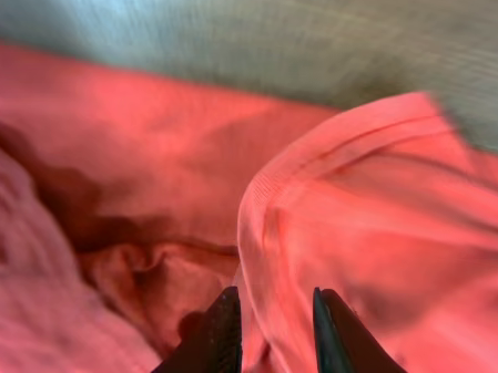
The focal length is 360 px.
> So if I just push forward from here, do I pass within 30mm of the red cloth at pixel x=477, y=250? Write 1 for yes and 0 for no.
0
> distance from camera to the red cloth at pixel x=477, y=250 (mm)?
Approx. 125mm.
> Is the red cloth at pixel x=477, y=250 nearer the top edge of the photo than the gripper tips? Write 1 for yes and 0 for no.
1.
